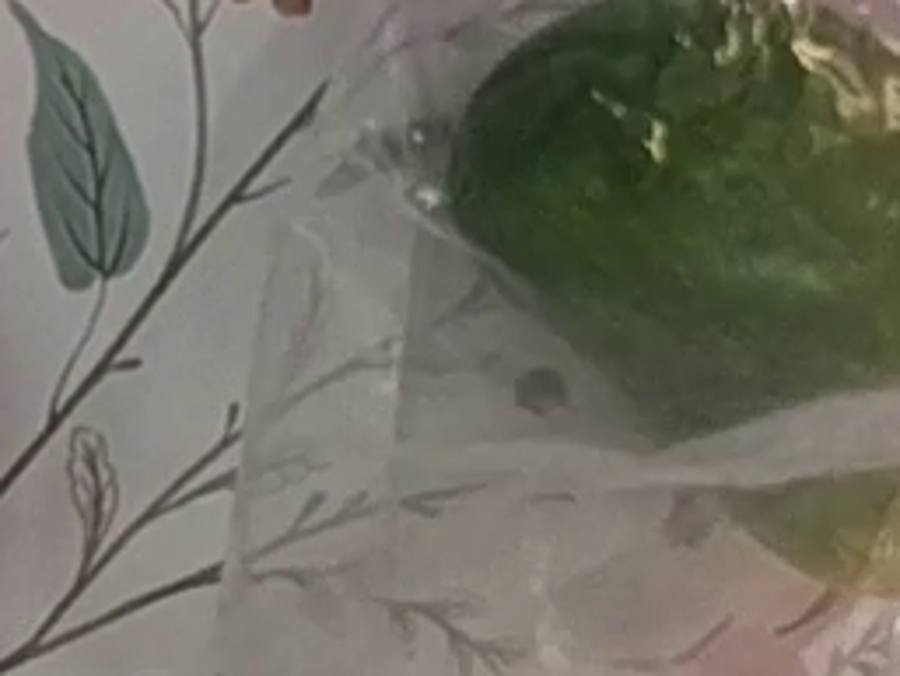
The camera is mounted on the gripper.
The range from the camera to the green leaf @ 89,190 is 14 cm.
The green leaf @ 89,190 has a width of 1 cm.
